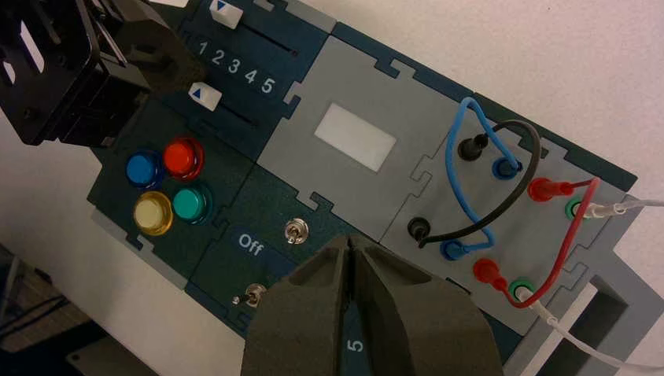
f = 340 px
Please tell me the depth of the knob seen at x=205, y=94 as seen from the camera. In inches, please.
Approximately 8.9 inches.
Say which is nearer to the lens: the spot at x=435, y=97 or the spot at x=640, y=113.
The spot at x=435, y=97.
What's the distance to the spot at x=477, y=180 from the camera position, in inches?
Approximately 7.8 inches.
